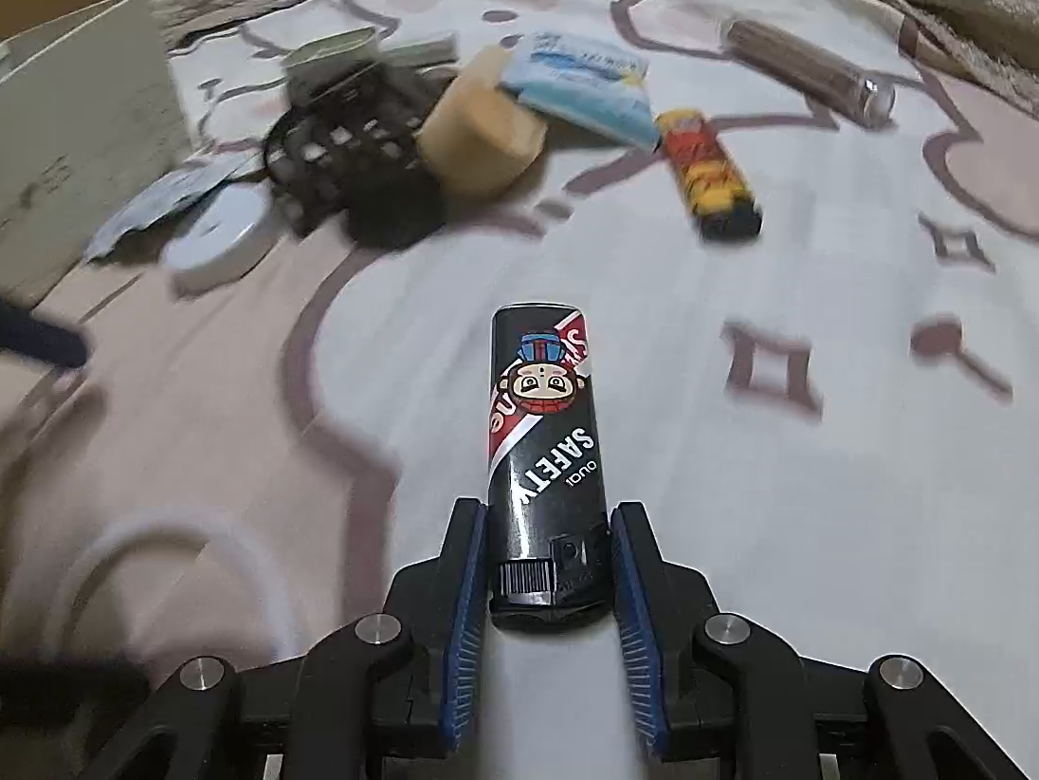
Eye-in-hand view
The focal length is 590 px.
Q: Edge to edge, how wide is the black lighter?
A: ~2.4 cm
Q: Please tell me the depth of the black lighter as seen from the camera.
A: ~12.7 cm
